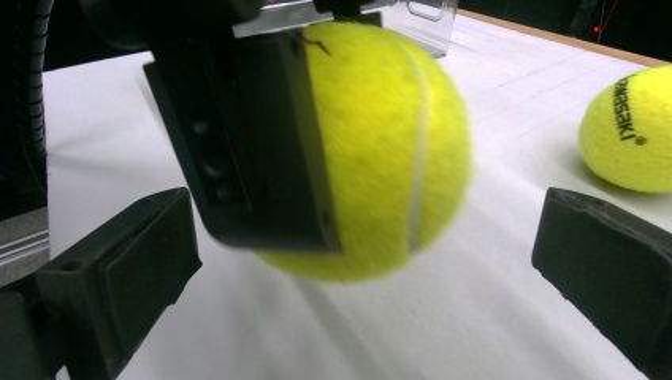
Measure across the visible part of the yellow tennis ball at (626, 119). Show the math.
True span ≈ 5.7 cm
Edges: (626, 78), (626, 187)
Span in the image = 187 − 78 = 109 px
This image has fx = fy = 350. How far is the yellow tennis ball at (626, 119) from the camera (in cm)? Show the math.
Depth = focal length × true span ÷ span in the image = 350 × 5.7 ÷ 109 = 18.3 cm
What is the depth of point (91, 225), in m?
0.177
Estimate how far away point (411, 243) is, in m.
0.068
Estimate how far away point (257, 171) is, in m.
0.045
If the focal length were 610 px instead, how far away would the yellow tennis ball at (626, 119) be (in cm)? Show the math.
Depth = focal length × true span ÷ span in the image = 610 × 5.7 ÷ 109 = 31.9 cm
